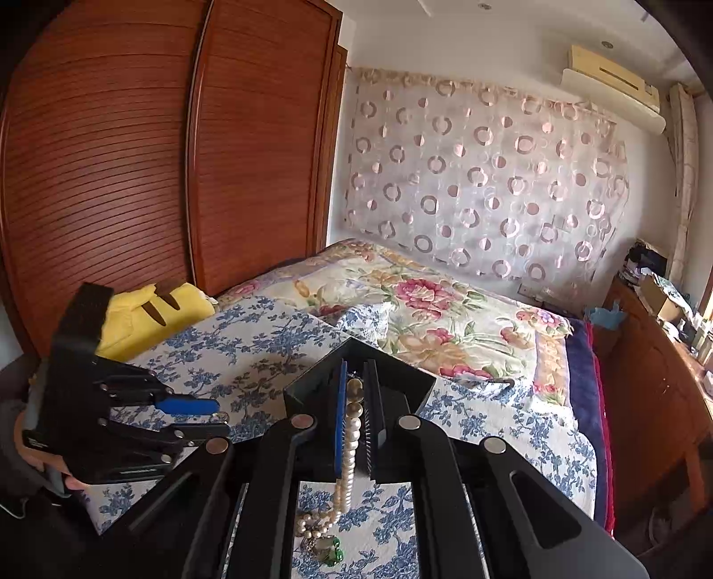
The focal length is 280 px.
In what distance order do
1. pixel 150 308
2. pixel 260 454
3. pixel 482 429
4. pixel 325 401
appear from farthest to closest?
1. pixel 150 308
2. pixel 482 429
3. pixel 325 401
4. pixel 260 454

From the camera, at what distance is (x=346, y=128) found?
202.6cm

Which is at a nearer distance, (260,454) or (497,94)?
(260,454)

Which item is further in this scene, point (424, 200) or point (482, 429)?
point (424, 200)

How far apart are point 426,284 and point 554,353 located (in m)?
0.697

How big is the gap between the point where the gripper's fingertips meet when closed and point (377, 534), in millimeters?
197

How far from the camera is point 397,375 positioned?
33.9cm

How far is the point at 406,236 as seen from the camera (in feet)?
7.176

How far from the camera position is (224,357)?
1.245ft

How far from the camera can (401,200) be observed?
2.084 m

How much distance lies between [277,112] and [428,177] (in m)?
1.324

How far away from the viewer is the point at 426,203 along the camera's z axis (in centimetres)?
199.1

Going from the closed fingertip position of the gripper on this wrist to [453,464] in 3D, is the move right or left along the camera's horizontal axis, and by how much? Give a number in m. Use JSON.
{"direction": "right", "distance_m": 0.025}

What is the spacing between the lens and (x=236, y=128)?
798 millimetres

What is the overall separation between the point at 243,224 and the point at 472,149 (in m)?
1.641

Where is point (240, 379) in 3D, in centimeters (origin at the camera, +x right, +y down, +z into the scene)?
(-16.0, 11.0, 34.7)

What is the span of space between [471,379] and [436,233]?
1.522 meters

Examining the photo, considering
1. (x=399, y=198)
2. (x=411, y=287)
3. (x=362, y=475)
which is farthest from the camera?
(x=399, y=198)

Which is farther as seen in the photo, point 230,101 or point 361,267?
point 361,267

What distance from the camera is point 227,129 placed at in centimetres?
76.8

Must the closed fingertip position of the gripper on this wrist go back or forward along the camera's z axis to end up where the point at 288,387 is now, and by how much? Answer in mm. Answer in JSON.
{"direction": "forward", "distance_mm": 150}

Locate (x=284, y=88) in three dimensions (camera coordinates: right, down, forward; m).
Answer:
(-0.304, -0.902, 0.883)

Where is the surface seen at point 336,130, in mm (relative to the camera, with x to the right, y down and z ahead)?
(-163, -1437, 2003)

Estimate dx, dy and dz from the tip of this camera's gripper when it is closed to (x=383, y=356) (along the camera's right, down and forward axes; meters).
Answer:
(0.034, 0.035, 0.216)

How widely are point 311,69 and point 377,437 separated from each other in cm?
143.6

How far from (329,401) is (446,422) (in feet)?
0.944

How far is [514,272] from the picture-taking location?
6.055 ft
